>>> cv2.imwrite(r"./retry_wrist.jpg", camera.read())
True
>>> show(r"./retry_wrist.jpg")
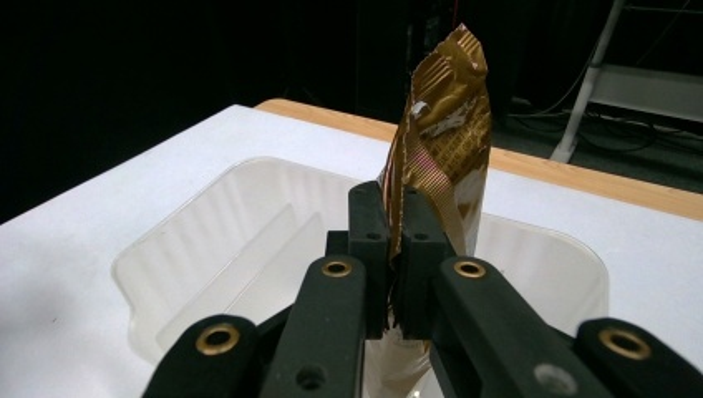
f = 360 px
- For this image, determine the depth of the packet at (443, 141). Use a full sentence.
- The range from the camera to the packet at (443, 141) is 107 mm.
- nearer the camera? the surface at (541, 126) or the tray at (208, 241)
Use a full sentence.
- Comparing the surface at (541, 126) and the tray at (208, 241), the smaller distance from the camera belongs to the tray at (208, 241).
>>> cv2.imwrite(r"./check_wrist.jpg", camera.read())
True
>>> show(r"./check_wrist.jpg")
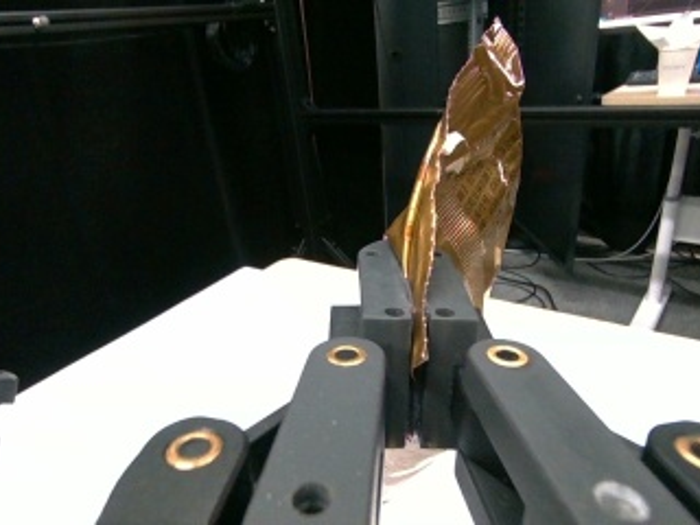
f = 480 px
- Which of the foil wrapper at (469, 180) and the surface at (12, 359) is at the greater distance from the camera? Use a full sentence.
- Of the foil wrapper at (469, 180) and the surface at (12, 359), the more distant from the viewpoint is the surface at (12, 359).
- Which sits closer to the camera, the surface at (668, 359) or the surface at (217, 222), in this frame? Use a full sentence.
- From the camera's viewpoint, the closer of the surface at (668, 359) and the surface at (217, 222) is the surface at (668, 359).
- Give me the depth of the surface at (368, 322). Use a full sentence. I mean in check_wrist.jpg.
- From the lens, the surface at (368, 322) is about 81 mm away.
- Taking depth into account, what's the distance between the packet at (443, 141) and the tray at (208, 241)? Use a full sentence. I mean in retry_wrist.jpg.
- The distance of the packet at (443, 141) from the tray at (208, 241) is about 190 mm.
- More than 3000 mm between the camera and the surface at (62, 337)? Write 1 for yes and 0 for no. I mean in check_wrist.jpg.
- 0
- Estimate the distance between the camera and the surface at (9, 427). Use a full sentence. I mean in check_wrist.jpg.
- Relative to the camera, the surface at (9, 427) sits at a depth of 445 mm.
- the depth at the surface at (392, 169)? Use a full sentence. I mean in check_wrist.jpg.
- The camera sees the surface at (392, 169) at a depth of 1451 mm.
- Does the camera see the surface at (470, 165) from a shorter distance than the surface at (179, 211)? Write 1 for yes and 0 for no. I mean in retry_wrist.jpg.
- 1
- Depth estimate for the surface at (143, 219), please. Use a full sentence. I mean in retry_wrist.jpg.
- The distance between the lens and the surface at (143, 219) is 368 mm.
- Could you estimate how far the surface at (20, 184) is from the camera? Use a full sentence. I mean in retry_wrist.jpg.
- The surface at (20, 184) is at a depth of 851 mm.
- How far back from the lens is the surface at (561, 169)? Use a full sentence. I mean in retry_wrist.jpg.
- The distance between the lens and the surface at (561, 169) is 403 mm.
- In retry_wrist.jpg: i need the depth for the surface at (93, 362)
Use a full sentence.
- In camera coordinates, the surface at (93, 362) has a depth of 250 mm.
